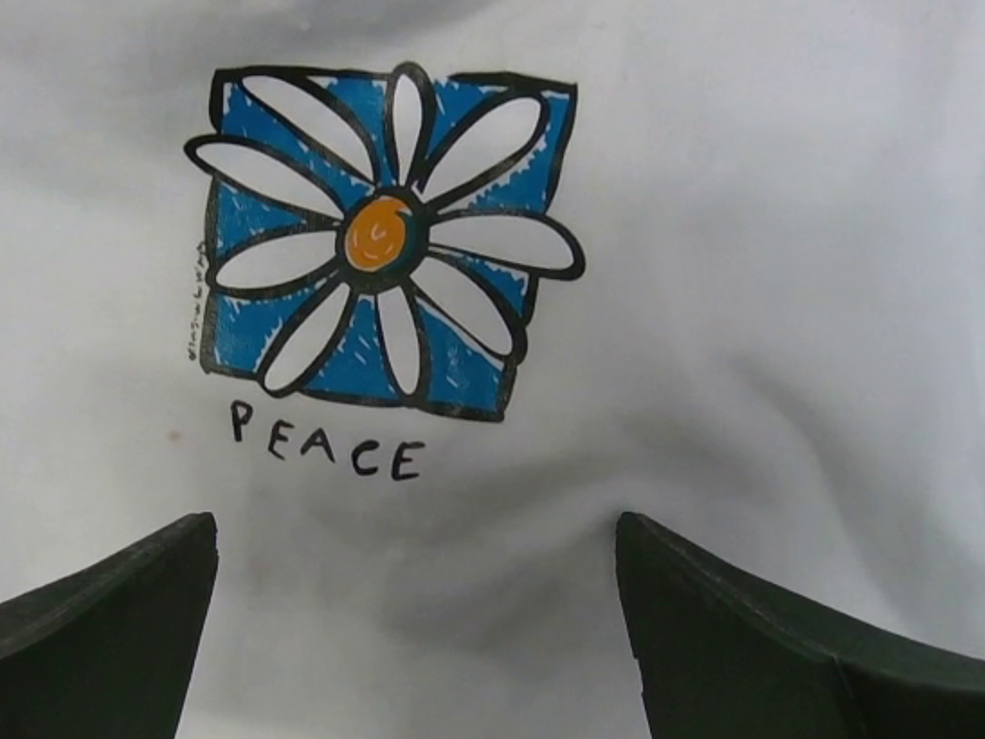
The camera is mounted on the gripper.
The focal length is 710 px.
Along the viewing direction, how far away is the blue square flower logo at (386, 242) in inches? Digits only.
6.0
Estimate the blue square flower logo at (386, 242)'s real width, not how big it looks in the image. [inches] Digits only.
3.2
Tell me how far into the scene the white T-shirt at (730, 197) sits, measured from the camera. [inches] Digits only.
5.2
